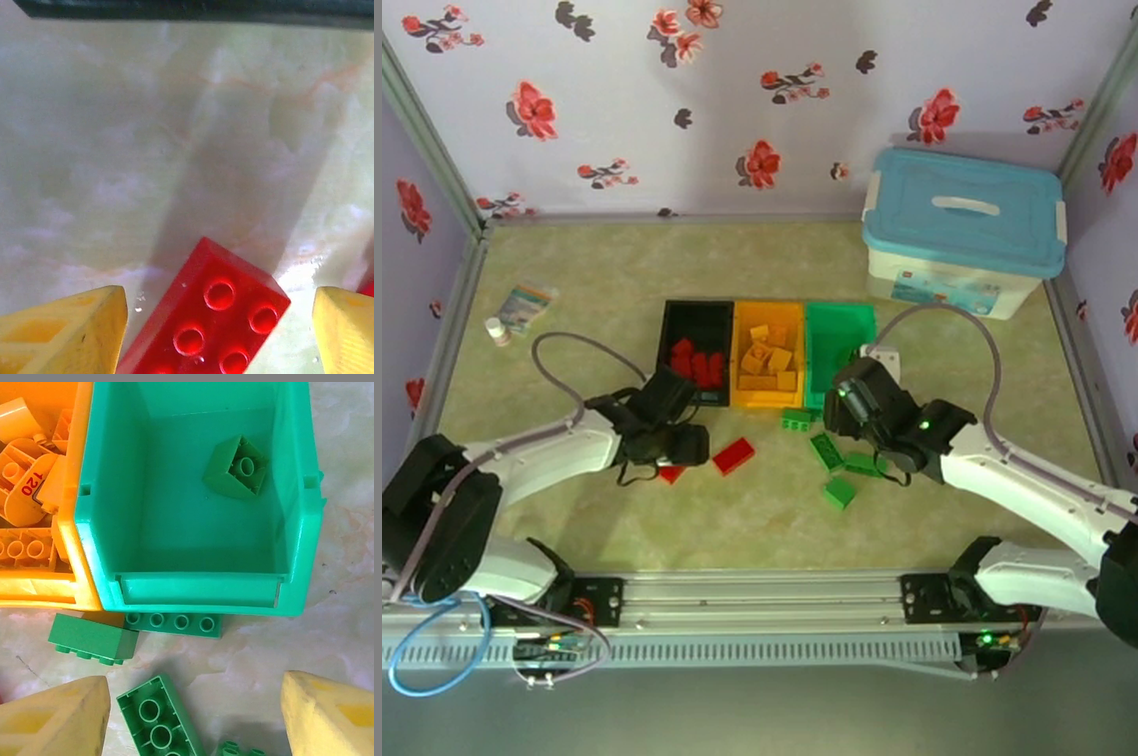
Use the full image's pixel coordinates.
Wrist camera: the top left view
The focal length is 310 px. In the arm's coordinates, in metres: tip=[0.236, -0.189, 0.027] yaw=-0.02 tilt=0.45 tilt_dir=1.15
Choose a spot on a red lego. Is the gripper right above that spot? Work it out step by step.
Red lego: at (208, 327)
Spot straight below the gripper: (219, 282)
Offset right in the image ≈ -0.005 m
Offset up in the image ≈ -0.013 m
Image right, in the arm's axes = (cos(yaw), sin(yaw)) = (cos(-0.02), sin(-0.02)) = (1.000, -0.020)
Image up, in the arm's axes = (-sin(yaw), cos(yaw)) = (0.020, 1.000)
Move = offset right × image right + offset up × image up = -0.005 × (1.000, -0.020) + (-0.013) × (0.020, 1.000) = (-0.005, -0.013) m
Target = tip + move = (0.236, -0.189) + (-0.005, -0.013) = (0.231, -0.202) m
Distance to move = √((-0.005)² + (-0.013)²) = 0.014 m
Lined up (within 0.02 m)? 0.014 < 0.02, so yes
